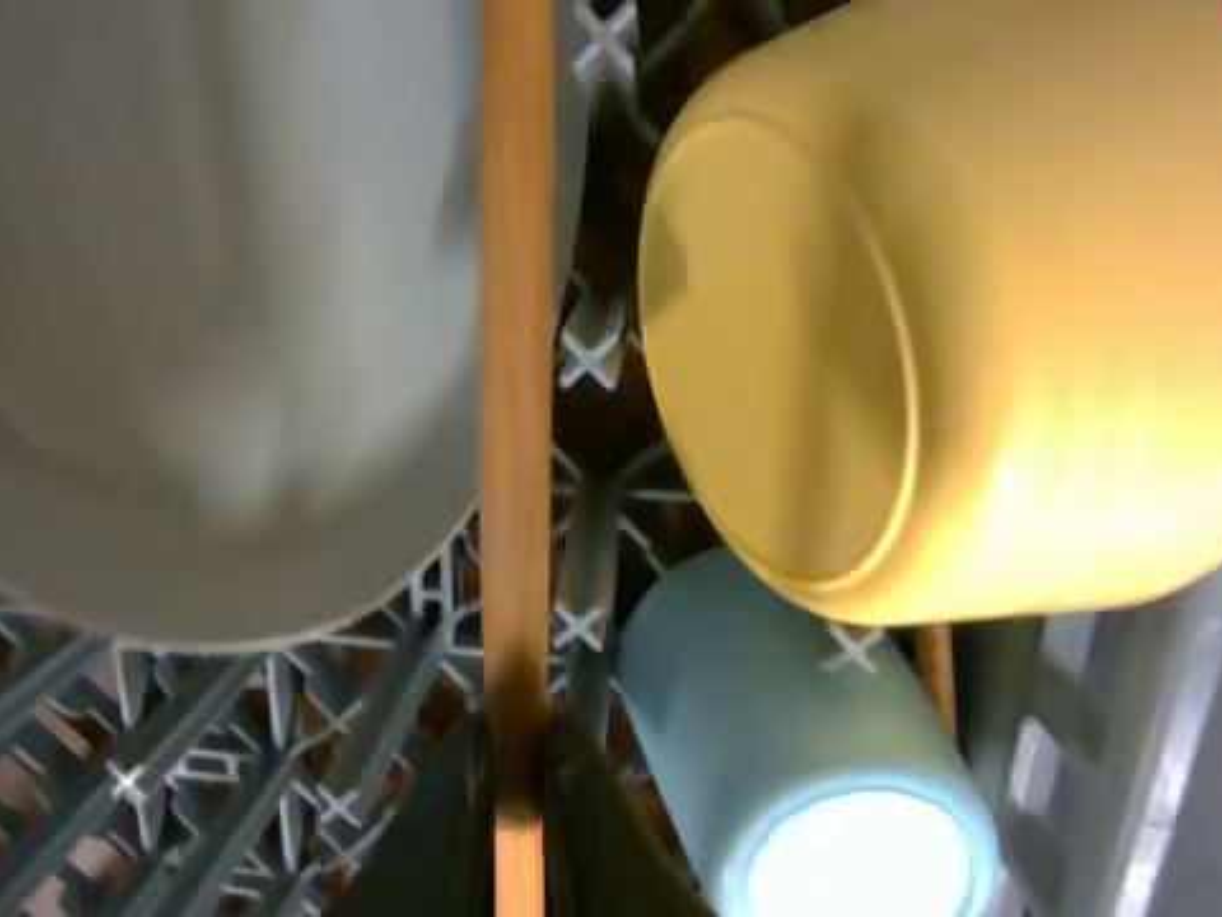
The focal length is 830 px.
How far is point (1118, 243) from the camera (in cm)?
9.6
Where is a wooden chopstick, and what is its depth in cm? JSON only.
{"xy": [518, 383], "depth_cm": 8.8}
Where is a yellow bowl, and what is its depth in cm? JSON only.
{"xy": [986, 304], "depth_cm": 9.6}
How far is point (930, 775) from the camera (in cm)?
15.3
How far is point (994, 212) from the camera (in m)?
0.10
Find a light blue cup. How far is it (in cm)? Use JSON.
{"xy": [805, 780], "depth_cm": 15.3}
